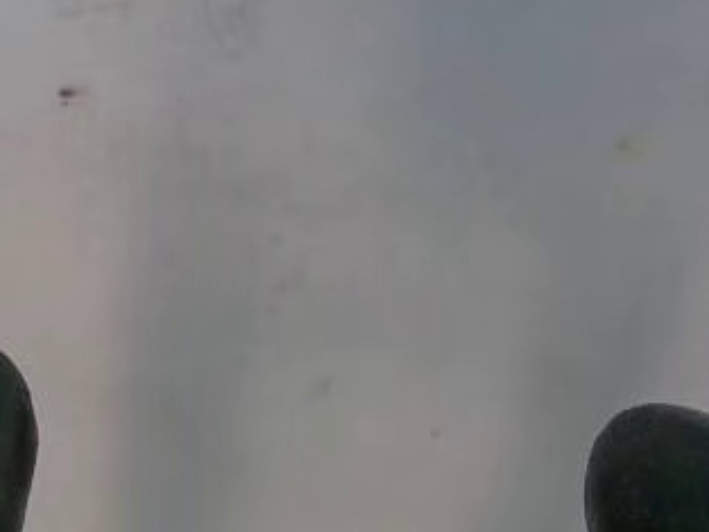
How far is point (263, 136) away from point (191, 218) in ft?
0.25

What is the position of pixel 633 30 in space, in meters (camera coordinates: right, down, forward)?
(0.157, -0.132, 0.562)

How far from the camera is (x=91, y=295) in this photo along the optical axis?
64.6 centimetres

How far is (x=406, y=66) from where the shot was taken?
0.57 m

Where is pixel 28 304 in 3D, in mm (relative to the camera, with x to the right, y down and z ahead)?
(-235, 27, 648)

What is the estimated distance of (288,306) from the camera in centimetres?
65.5

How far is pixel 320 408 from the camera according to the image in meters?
0.70

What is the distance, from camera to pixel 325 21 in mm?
556

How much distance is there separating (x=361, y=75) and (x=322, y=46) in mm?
29

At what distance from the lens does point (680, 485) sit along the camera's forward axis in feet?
0.30

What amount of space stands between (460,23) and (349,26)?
64 millimetres

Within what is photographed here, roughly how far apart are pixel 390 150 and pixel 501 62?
8.3 centimetres

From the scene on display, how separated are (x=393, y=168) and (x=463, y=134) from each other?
48 millimetres

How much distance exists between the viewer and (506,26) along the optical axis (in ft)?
1.83

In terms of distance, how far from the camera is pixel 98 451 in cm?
72.2

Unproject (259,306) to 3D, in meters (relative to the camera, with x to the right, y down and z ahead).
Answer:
(-0.068, 0.029, 0.654)

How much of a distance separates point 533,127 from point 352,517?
357mm

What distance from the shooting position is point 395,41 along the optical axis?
1.847 feet
